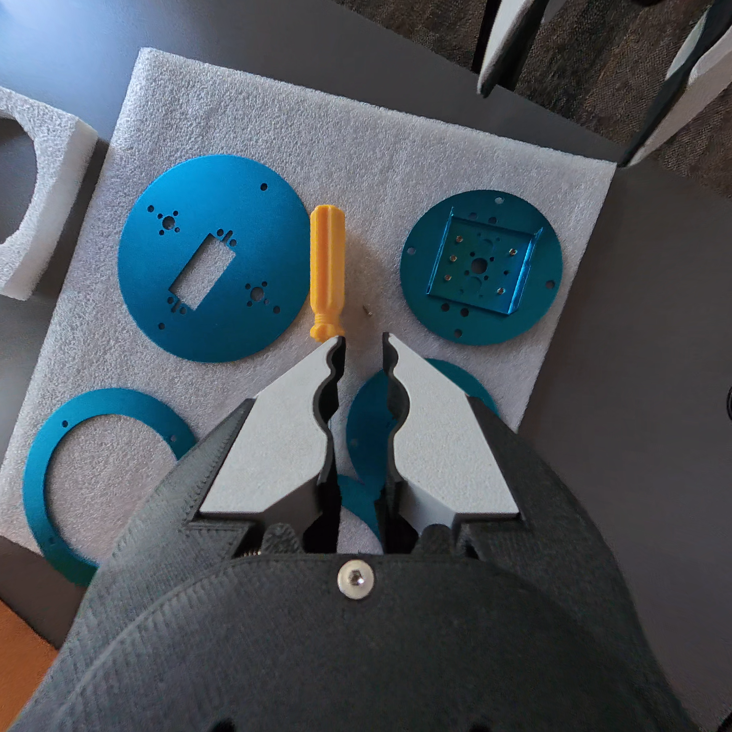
the depth at the spot at pixel [731, 377]? Tell me briefly.
Answer:
About 14.9cm from the camera.
The spot at pixel [686, 492] from the spot at pixel [361, 24], distance? Tell me briefly.
Answer:
Around 30.3cm, point to point.
From where this photo was taken, how far away is the spot at pixel [106, 156]? Tell me briefly.
Answer:
Depth: 18.8cm.
What's the depth of the spot at pixel [691, 417] in this frame? Answer in a sentence.
Answer:
That's 15.0cm.
What's the range from the camera to the spot at pixel [361, 24]? Tell me briefly.
Answer:
Looks like 17.5cm.
Give the depth of the spot at pixel [728, 366] relative to the camera. Tell me briefly.
Answer:
Somewhere near 14.9cm.
Quick one: depth of the spot at pixel [424, 203]? Answer in a sentence.
Answer:
Its depth is about 16.5cm.
